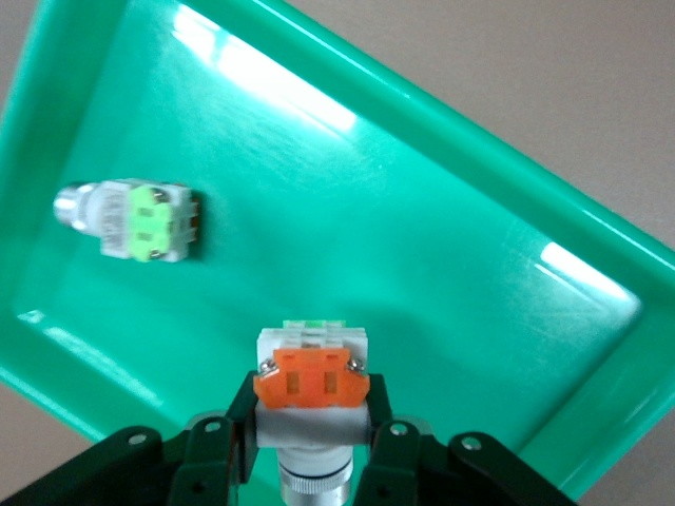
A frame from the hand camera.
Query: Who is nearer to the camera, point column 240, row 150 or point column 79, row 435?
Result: point column 240, row 150
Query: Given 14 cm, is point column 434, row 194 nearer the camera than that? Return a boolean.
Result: false
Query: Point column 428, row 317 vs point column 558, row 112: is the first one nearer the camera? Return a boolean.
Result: false
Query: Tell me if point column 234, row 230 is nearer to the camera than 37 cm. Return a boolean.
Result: true
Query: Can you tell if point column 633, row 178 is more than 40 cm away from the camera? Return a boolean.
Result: false
